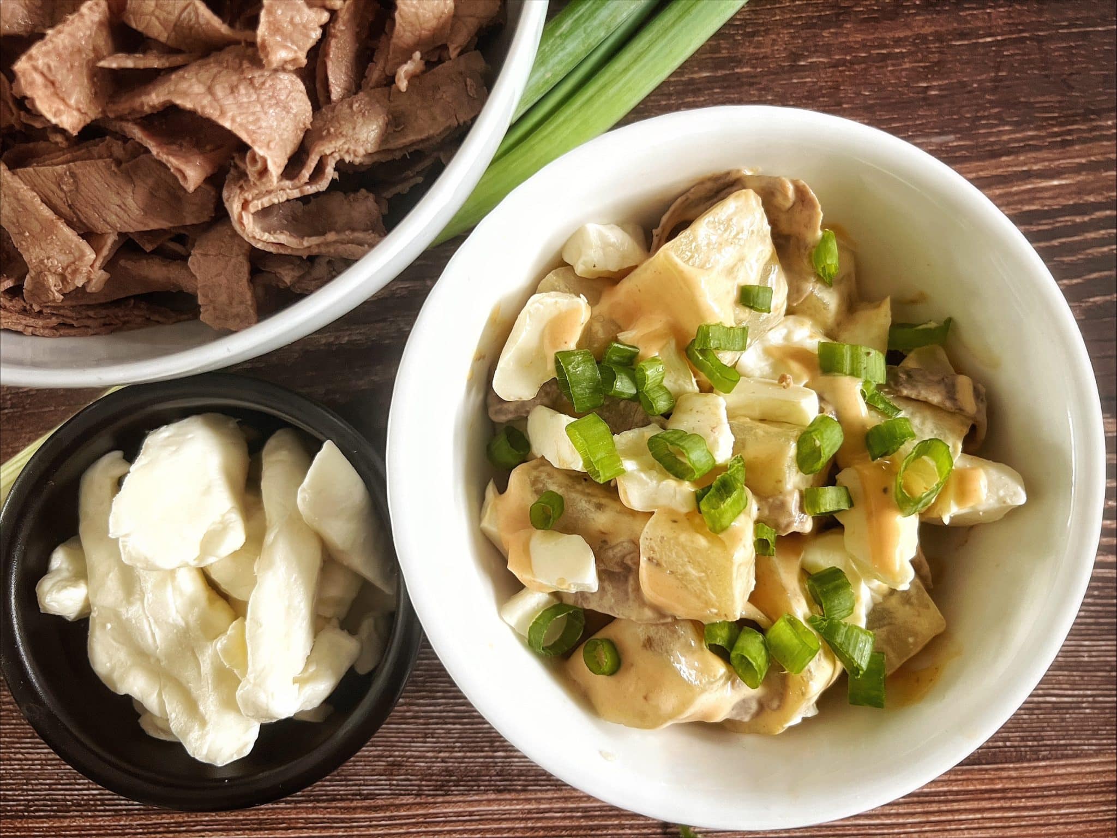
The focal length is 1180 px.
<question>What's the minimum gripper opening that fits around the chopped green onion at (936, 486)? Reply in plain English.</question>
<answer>Best guess: 0.01 m.</answer>
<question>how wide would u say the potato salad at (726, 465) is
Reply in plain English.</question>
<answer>About 0.11 m.</answer>
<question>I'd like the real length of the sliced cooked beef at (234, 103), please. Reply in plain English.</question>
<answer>Looks like 0.04 m.</answer>
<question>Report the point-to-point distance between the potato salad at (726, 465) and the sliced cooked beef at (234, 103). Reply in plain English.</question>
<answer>About 0.12 m.</answer>
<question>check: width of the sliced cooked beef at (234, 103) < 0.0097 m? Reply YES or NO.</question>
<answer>NO</answer>
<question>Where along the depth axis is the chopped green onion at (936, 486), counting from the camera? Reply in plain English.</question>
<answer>0.23 m or so.</answer>
